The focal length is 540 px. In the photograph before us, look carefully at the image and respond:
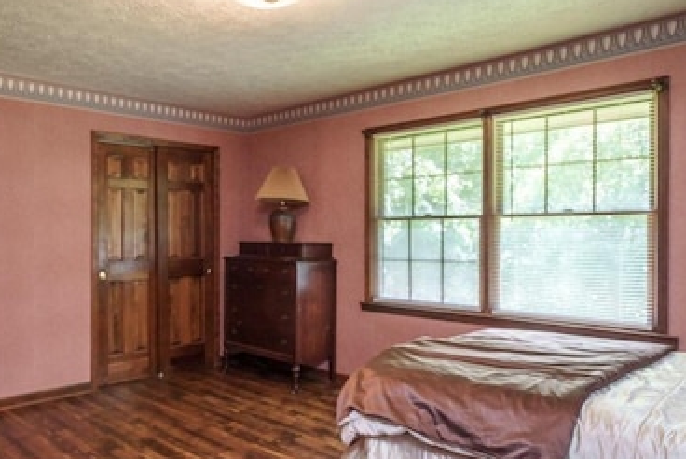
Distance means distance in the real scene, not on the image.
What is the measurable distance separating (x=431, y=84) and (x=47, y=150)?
122 inches

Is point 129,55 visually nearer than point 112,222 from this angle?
Yes

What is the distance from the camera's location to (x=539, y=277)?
399cm

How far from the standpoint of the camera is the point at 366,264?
4.75 m

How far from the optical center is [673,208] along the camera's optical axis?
3.49 meters

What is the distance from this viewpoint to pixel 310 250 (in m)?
4.90

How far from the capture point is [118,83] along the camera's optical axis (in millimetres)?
4080

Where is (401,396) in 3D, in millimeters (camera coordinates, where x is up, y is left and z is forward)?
(-699, -228, 2361)

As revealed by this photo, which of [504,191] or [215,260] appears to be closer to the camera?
[504,191]

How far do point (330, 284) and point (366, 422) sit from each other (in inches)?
99.8

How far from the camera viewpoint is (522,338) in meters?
3.14

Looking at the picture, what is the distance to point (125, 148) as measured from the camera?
182 inches

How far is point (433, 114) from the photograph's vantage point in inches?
174

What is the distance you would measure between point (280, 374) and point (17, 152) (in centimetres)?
304

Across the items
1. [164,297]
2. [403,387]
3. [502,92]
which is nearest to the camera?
[403,387]

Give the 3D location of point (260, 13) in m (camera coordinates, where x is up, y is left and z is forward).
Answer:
(1.19, 0.46, 2.94)

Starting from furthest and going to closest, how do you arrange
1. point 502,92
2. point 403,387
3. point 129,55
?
point 502,92
point 129,55
point 403,387

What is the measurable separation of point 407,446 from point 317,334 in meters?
2.46

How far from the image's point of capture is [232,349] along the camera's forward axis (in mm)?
5209

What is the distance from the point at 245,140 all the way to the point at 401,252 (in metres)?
2.14

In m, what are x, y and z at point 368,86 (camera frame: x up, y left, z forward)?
(1.19, -0.18, 4.64)

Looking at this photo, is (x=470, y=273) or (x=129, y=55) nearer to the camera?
(x=129, y=55)

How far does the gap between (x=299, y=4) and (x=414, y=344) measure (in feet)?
6.17
